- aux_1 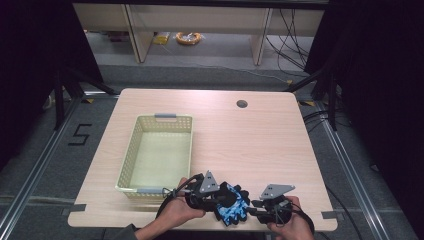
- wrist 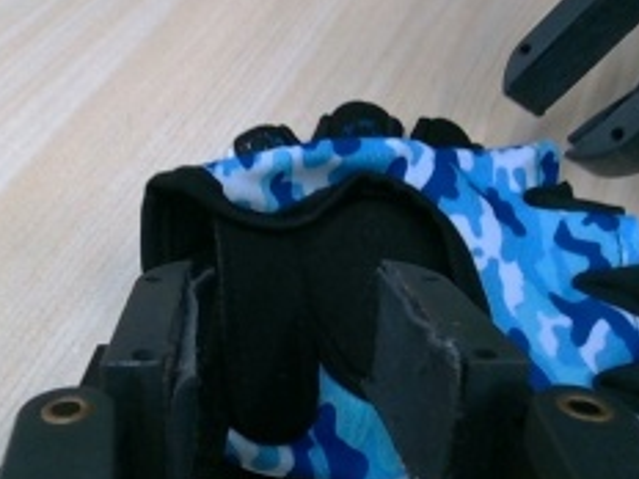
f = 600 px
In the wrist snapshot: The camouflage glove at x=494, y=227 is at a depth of 0.146 m.
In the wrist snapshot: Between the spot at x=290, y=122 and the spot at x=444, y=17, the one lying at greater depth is the spot at x=444, y=17.
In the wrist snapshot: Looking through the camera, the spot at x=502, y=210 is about 0.150 m away.
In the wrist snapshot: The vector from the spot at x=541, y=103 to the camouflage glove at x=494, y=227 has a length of 0.051 m.
